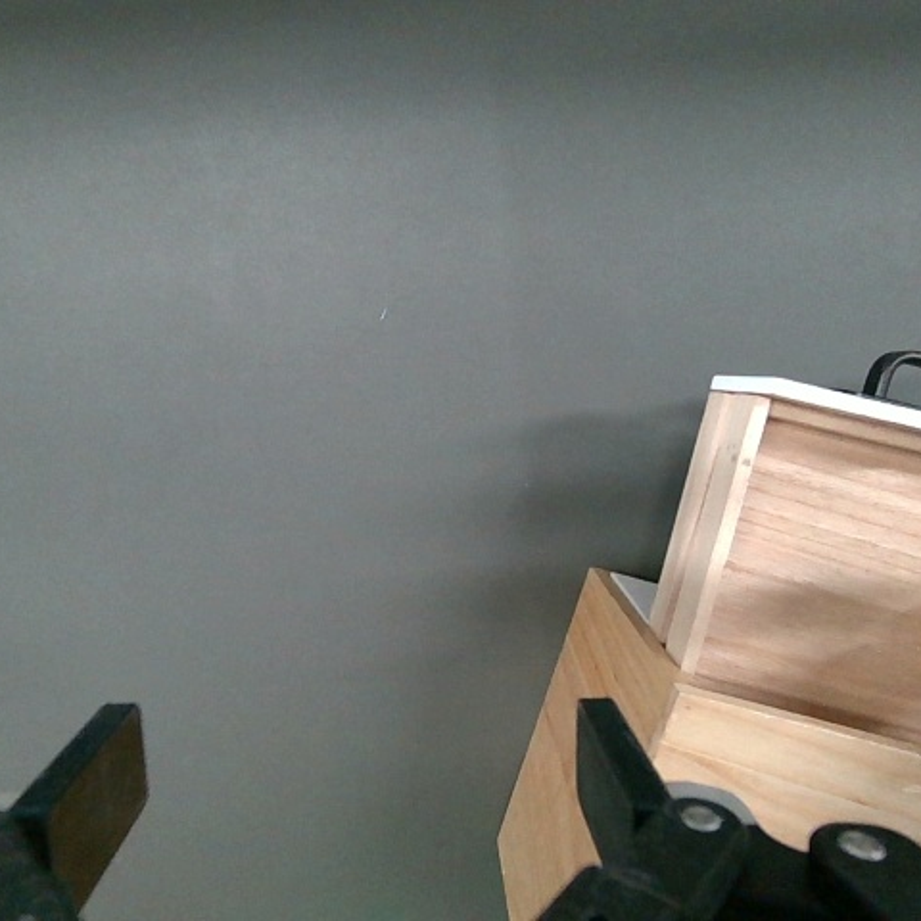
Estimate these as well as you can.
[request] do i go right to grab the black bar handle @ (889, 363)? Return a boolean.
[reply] True
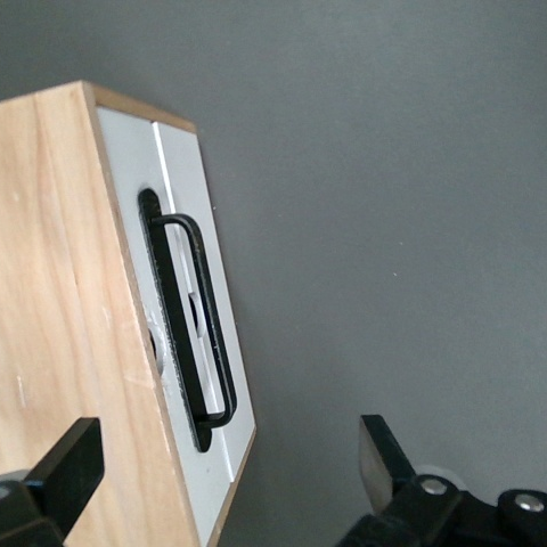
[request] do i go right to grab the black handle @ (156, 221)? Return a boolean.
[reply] False
